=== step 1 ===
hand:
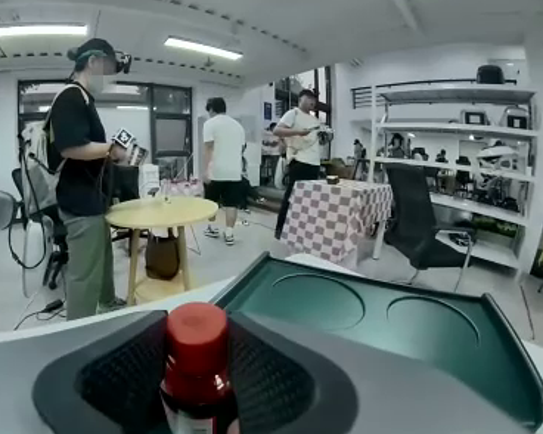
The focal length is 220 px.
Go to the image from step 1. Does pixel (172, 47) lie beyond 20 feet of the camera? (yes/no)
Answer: No.
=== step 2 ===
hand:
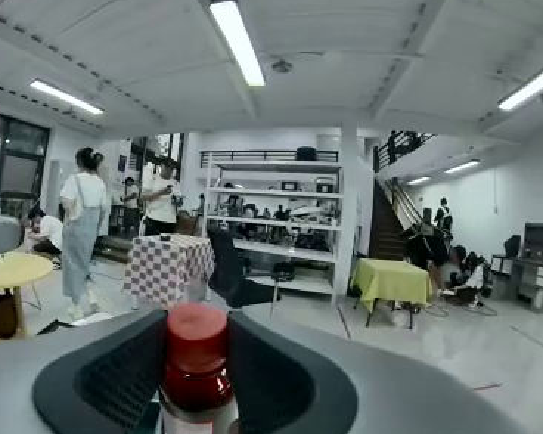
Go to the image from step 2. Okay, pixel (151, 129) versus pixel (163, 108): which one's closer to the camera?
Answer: Pixel (163, 108).
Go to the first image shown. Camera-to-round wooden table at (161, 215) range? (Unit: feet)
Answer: 3.1 feet.
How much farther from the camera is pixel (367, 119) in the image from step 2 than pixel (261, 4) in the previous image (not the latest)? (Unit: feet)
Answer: 4.6 feet.
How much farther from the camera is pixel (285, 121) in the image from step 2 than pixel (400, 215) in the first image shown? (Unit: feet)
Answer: 6.8 feet.
